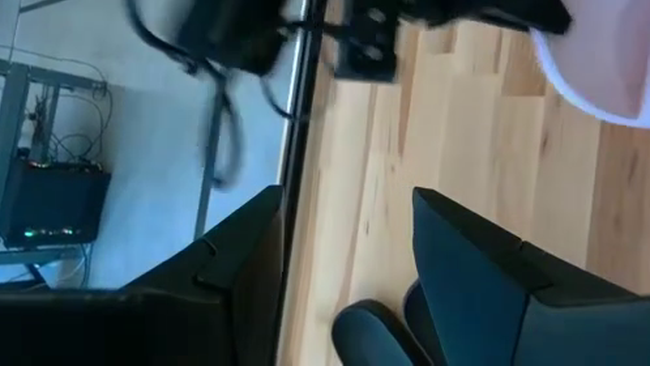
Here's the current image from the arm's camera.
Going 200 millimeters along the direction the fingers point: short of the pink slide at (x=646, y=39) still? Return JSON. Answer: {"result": false}
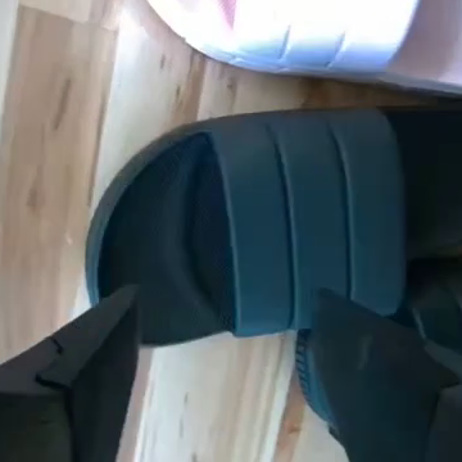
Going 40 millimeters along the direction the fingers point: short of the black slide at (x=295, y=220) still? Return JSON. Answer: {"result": true}
